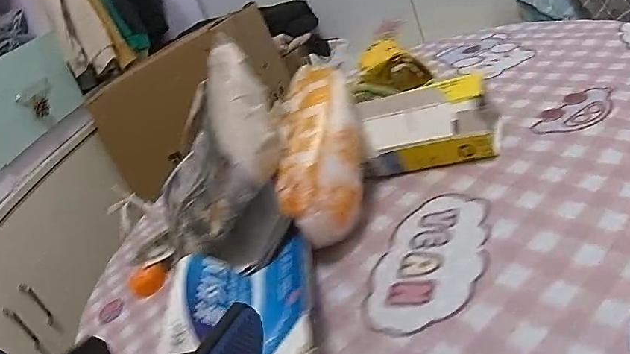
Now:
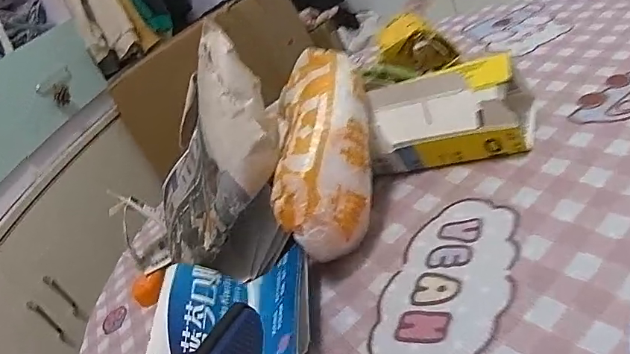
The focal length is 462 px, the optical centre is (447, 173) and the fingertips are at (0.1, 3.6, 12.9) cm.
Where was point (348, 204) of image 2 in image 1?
[344, 194]
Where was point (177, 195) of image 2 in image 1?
[181, 192]
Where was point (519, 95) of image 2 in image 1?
[488, 110]
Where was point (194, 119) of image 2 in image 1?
[200, 123]
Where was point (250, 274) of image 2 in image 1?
[252, 261]
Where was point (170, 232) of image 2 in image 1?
[172, 227]
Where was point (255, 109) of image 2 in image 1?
[263, 113]
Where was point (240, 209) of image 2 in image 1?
[249, 197]
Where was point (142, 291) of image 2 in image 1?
[141, 282]
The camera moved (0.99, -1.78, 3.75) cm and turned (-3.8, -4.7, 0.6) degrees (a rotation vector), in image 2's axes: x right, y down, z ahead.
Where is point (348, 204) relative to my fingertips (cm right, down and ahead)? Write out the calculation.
Match in image 1: (344, 194)
Lens distortion: small
Corrected for the turn = (344, 194) rotated by (3.8, 4.7, -0.6) degrees = (383, 164)
Shift in y = 164 - 204 = -40 px
Pixels from centre = 164 - 173 = -9 px
Depth = (focal length × move down - pixels from centre × move ahead) / shift = (462 × (-1.78) - (-9) × 3.75) / (-40) = (-822.36 - (-33.75)) / (-40) = -788.61 / (-40) = 19.7 cm
Right of the camera = (x - centre x) × depth / focal length = (348 - 447) × 19.7 / 462 = -4.2 cm
Down from the camera = (y - centre y) × depth / focal length = (204 - 173) × 19.7 / 462 = 1.3 cm
From the fingertips = (right, down, depth) - fingertips = (-4.2, 1.3, 19.7) - (0.1, 3.6, 12.9) = (-4.3, -2.3, 6.8) cm
Between the fingers? no
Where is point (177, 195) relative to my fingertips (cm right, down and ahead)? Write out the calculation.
Match in image 1: (181, 192)
Lens distortion: significant, but it mostly cancels in the depth
Corrected for the turn = (181, 192) rotated by (3.8, 4.7, -0.6) degrees = (230, 164)
Shift in x = 230 - 177 = 53 px
Pixels from centre = 230 - 447 = -217 px
Depth = (focal length × move right - pixels from centre × move ahead) / shift = (462 × 0.99 - (-217) × 3.75) / 53 = (457.38 - (-813.75)) / 53 = 1271.13 / 53 = 24.0 cm
Right of the camera ≈ -16.0 cm
Down from the camera ≈ 1.3 cm
From the fingertips = (right, down, depth) - fingertips = (-16.0, 1.3, 24.0) - (0.1, 3.6, 12.9) = (-16.1, -2.3, 11.1) cm
Between the fingers? no
